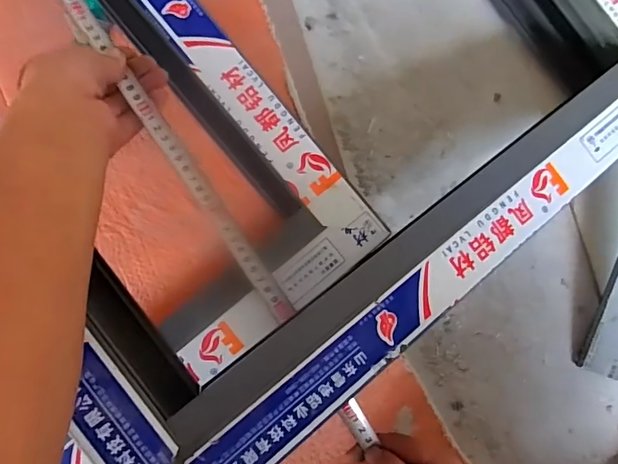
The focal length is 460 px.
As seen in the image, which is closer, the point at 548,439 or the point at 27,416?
the point at 27,416

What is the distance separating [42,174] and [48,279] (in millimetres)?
65

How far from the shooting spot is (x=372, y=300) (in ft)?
1.049

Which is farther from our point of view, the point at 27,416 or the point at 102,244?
the point at 102,244

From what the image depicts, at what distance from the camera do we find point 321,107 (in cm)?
48.4

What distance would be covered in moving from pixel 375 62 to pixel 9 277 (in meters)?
0.397

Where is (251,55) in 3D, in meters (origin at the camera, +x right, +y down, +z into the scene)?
(-0.056, -0.174, 0.470)

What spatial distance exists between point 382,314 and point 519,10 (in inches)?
14.80

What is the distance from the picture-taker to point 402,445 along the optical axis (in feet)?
1.183

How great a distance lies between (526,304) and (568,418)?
0.416 feet

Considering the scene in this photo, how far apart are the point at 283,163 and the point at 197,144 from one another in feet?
0.240

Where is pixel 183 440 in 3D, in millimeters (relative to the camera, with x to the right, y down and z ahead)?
(-75, 126, 280)

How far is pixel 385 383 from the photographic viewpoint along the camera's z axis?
0.449m

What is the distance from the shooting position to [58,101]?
0.283 meters

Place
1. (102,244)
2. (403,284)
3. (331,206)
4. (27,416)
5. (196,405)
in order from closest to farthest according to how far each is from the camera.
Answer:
(27,416), (196,405), (403,284), (331,206), (102,244)

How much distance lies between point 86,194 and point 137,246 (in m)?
0.191

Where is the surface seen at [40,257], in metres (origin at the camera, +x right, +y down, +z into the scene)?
(-0.129, 0.013, 0.233)

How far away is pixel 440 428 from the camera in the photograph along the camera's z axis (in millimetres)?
443

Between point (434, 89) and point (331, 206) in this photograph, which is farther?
point (434, 89)

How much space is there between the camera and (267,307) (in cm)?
37.8

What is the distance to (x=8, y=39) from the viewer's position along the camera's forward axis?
0.491 meters

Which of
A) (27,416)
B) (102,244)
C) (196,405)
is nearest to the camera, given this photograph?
(27,416)

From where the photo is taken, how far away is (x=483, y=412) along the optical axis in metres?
0.466
